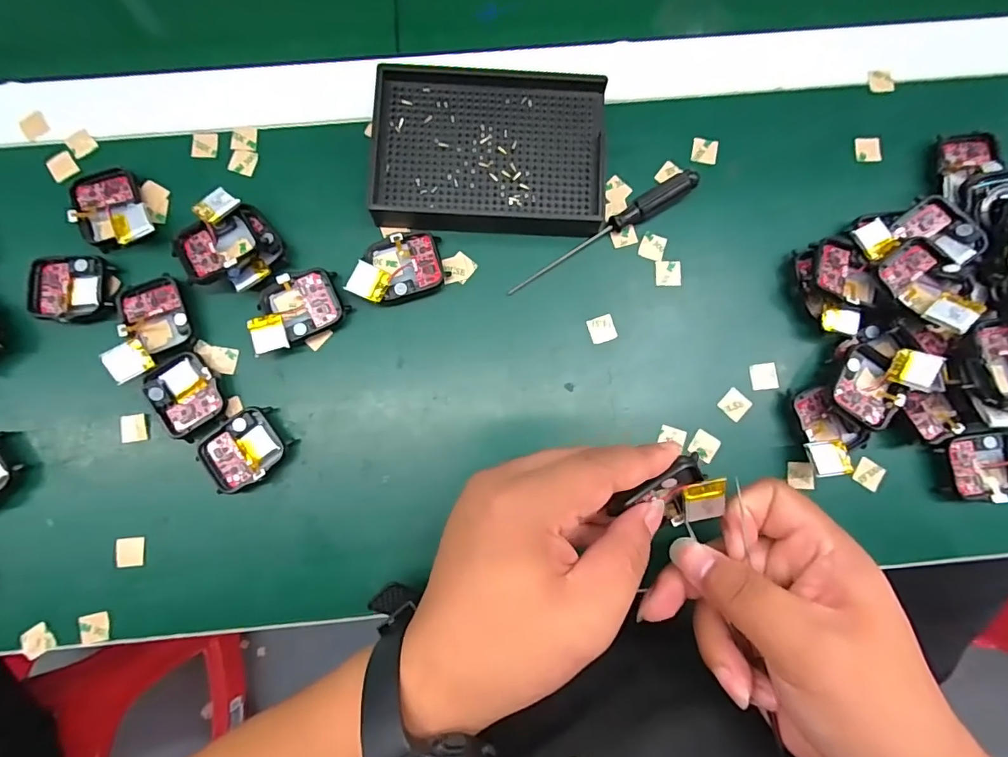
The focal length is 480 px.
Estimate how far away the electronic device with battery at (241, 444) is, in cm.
27.8
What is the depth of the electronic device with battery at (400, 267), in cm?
28.6
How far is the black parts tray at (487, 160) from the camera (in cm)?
29.3
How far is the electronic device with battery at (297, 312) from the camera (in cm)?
28.3
